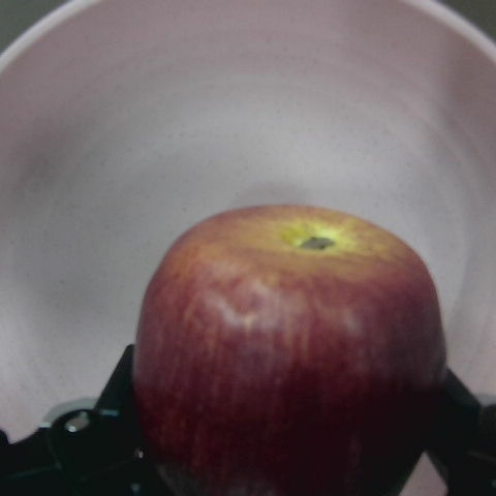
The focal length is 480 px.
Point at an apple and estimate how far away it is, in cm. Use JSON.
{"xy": [289, 369], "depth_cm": 9.4}
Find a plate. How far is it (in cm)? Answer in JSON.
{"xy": [133, 119], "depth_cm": 14.7}
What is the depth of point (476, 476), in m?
0.09
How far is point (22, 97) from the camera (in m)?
0.13
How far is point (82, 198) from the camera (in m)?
0.16
